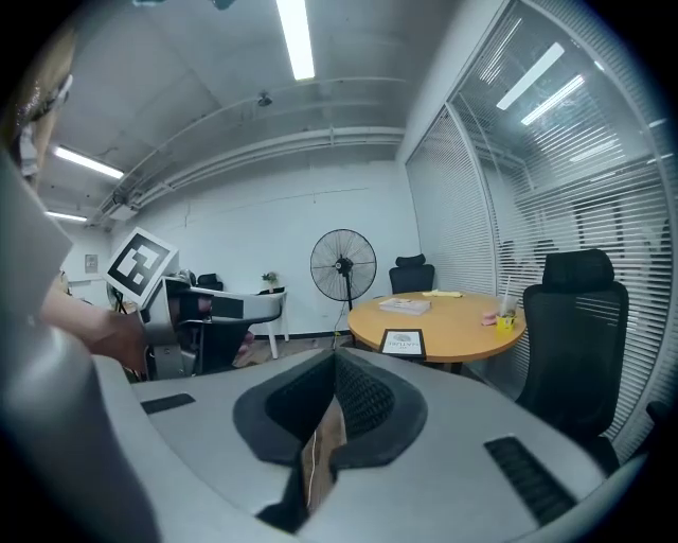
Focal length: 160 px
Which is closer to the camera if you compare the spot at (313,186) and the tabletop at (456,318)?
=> The tabletop at (456,318).
